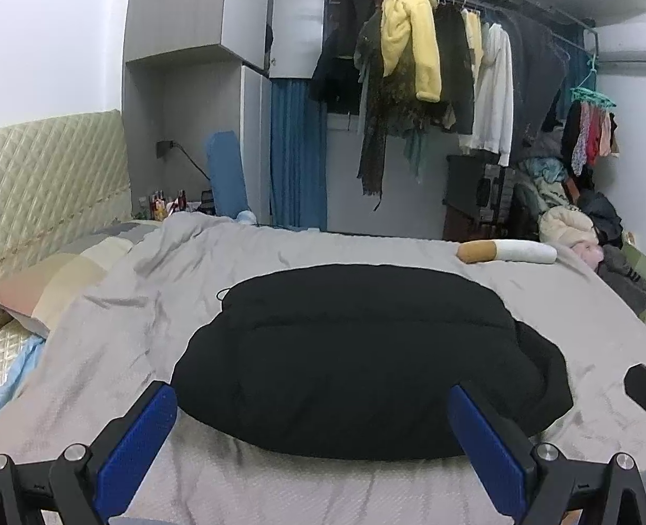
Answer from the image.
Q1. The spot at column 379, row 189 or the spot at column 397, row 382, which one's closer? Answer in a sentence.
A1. Checking the spot at column 397, row 382 against the spot at column 379, row 189, the one with less depth is the spot at column 397, row 382.

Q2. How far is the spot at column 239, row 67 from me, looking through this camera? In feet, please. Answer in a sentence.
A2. From the viewpoint of this photo, the spot at column 239, row 67 is 5 feet away.

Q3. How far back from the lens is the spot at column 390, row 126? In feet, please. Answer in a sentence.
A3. The distance between the camera and the spot at column 390, row 126 comes out to 6 feet.

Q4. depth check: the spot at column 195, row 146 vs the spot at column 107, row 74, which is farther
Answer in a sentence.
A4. Depth comparison of the spot at column 195, row 146 and the spot at column 107, row 74: the farther is the spot at column 195, row 146.

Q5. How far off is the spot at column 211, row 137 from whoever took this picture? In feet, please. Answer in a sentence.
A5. The camera depth at the spot at column 211, row 137 is 4 feet.

